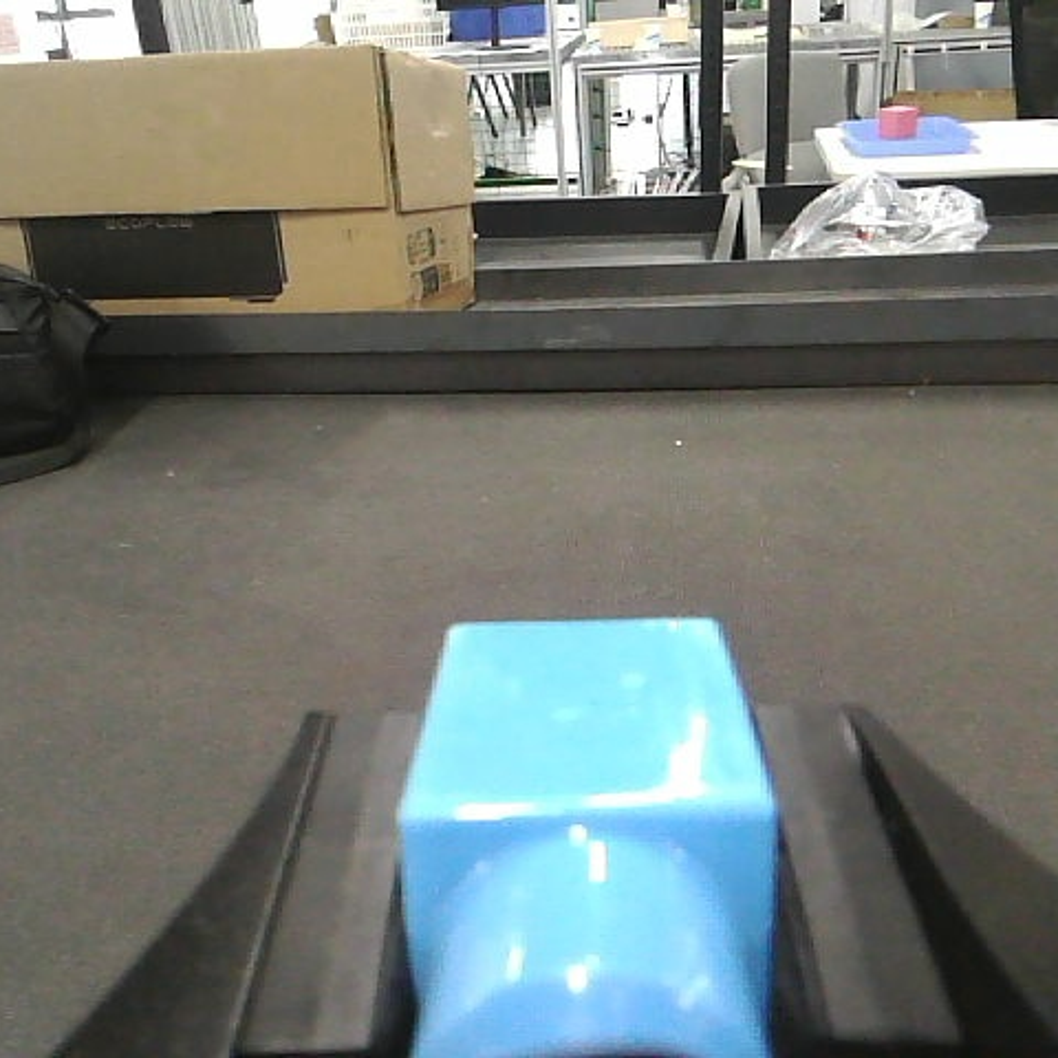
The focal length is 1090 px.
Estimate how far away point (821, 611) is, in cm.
62.0
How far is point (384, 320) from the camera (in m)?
0.943
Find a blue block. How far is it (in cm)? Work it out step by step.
Position in the image: (589, 814)
Edge pixels: (402, 838), (774, 838)
Apparent size = 774 - 402 = 372 px
Physical size: about 2.9 cm
Depth = focal length * physical size / apparent size = 1090 * 2.9 / 372 = 8.5 cm
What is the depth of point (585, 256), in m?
1.644
